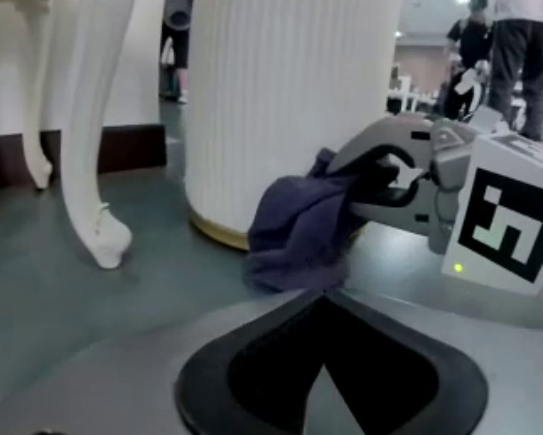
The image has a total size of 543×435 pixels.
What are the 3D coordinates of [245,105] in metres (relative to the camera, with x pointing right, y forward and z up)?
(-0.028, 0.234, 0.108)

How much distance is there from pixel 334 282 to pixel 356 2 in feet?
0.929

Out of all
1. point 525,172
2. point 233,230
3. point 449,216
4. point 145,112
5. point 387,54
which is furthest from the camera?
point 145,112

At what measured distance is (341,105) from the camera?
224 millimetres

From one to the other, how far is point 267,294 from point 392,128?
0.197 meters

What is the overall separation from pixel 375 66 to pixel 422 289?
264mm

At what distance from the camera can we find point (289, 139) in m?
0.239

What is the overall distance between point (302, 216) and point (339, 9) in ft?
0.648

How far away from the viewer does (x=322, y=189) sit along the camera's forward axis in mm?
224

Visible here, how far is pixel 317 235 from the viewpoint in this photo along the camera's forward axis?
0.766 ft

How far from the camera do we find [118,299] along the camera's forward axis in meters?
0.243

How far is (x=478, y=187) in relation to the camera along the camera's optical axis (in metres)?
0.112

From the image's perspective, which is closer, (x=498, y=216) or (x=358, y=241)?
(x=498, y=216)

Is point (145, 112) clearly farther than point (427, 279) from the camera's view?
Yes

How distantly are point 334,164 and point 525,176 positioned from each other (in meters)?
0.156

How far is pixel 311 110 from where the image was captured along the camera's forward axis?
22.4cm

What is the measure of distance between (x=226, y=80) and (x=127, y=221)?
257 mm

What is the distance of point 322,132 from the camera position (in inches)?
9.25

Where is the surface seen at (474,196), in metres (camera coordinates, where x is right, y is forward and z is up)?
(0.113, 0.116, 0.008)

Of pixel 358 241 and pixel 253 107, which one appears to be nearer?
pixel 253 107

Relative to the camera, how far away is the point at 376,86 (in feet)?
0.752

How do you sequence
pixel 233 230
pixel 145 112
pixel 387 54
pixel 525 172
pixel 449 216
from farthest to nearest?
pixel 145 112 → pixel 233 230 → pixel 387 54 → pixel 449 216 → pixel 525 172

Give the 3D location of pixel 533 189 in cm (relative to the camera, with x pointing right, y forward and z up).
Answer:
(12.3, 8.3, 0.7)
